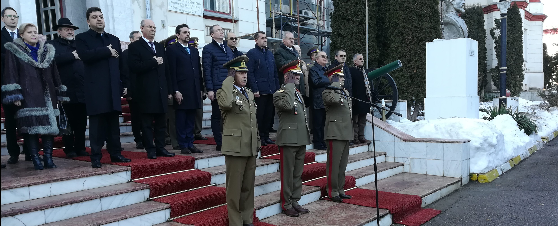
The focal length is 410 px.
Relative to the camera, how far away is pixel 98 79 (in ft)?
14.5

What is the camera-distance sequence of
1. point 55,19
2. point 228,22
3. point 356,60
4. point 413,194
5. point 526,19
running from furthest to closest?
point 526,19, point 228,22, point 55,19, point 356,60, point 413,194

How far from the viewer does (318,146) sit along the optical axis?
6863mm

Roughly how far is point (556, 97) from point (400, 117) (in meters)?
7.86

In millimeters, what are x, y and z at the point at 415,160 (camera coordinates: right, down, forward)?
(2418, 845, 7172)

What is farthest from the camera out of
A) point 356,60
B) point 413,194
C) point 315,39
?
point 315,39

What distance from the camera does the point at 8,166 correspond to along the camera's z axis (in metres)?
4.56

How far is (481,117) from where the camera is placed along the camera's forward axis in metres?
11.3

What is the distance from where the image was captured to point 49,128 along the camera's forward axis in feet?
14.0

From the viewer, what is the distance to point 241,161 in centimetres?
375

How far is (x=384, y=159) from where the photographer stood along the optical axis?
7.59 metres

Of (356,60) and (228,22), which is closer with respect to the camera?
(356,60)

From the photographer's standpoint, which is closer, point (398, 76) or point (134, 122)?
point (134, 122)

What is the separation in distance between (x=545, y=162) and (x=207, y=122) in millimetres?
6759

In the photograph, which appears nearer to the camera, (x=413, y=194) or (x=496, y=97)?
(x=413, y=194)

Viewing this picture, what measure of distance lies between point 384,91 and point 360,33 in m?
2.28

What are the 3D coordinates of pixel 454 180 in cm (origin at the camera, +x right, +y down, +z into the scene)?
(278, 107, 643)

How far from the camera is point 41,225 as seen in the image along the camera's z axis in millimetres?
3330

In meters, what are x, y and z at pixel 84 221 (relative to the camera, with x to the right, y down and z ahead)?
(-1.63, 0.91, 3.41)

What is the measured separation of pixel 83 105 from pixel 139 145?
3.64 feet

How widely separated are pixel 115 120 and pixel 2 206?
4.96 ft

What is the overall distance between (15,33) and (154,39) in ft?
15.9

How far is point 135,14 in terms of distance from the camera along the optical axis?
973 centimetres
